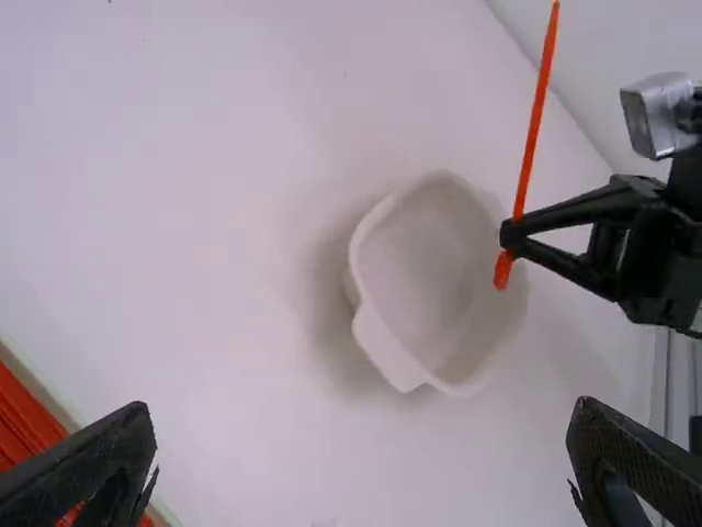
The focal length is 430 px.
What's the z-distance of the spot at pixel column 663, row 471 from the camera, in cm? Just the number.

6.6

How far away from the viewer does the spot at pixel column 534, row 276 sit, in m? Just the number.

0.483

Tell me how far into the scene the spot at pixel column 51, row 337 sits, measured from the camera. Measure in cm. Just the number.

20.0

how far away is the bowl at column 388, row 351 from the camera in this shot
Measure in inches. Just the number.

10.2

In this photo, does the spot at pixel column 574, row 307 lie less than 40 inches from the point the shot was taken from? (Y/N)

Y

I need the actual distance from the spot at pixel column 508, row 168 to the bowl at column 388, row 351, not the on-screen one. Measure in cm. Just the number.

38.5

